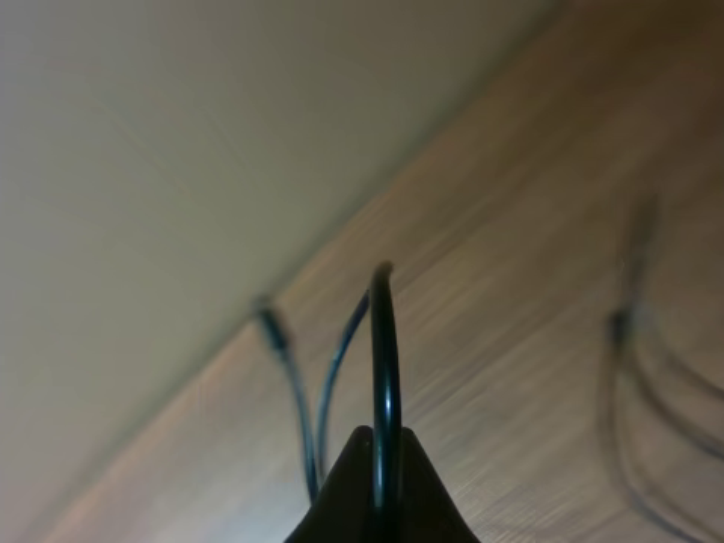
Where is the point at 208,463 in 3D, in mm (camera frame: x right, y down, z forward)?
(-175, 221, 570)

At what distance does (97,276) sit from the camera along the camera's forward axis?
49.3 centimetres

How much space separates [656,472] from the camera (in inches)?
12.92

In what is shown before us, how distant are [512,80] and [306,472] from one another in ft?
1.51

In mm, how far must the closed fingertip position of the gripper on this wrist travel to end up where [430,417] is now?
361

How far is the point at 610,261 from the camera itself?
15.55 inches

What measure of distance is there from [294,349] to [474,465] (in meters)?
0.24

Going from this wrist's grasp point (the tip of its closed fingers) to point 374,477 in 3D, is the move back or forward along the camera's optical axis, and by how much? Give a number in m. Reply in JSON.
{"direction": "back", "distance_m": 0.021}

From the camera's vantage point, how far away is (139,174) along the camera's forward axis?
445mm

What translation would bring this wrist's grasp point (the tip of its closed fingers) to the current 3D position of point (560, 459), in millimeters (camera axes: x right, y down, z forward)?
(147, 109, 271)

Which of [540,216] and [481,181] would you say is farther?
[481,181]

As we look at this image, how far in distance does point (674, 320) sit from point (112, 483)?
683mm

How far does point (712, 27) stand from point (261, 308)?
544 mm

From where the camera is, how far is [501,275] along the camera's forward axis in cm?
44.7

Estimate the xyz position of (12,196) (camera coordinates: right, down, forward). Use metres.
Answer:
(-0.282, -0.060, 0.407)

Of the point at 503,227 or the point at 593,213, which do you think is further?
the point at 503,227

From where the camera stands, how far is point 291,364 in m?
0.55

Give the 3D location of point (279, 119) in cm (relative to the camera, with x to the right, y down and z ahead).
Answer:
(-7.8, -14.6, 47.4)

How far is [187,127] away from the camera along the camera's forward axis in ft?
1.44

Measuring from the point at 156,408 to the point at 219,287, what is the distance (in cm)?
20.8

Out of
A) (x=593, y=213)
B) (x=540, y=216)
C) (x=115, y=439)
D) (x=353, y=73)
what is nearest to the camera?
(x=593, y=213)

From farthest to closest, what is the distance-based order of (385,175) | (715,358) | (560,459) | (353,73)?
1. (385,175)
2. (353,73)
3. (560,459)
4. (715,358)

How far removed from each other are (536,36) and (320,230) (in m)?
0.32

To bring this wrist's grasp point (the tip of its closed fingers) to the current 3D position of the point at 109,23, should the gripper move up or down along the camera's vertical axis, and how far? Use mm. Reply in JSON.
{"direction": "up", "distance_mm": 213}

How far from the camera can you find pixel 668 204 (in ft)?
1.26

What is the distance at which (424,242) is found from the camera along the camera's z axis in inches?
20.03

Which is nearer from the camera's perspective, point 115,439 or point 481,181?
point 481,181
